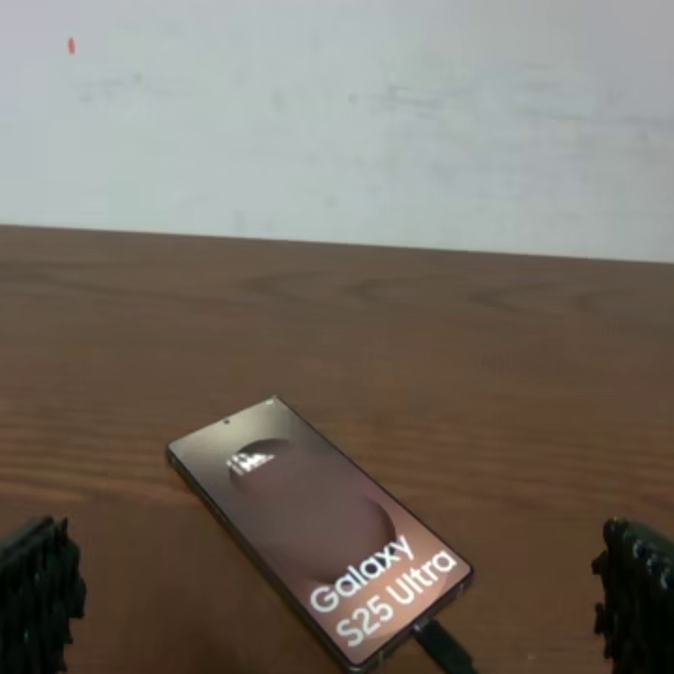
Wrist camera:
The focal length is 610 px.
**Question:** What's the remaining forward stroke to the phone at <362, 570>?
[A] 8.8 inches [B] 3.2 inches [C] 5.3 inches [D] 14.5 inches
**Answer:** [C] 5.3 inches

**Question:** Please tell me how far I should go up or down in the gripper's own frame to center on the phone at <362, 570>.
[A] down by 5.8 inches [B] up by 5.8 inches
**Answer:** [A] down by 5.8 inches

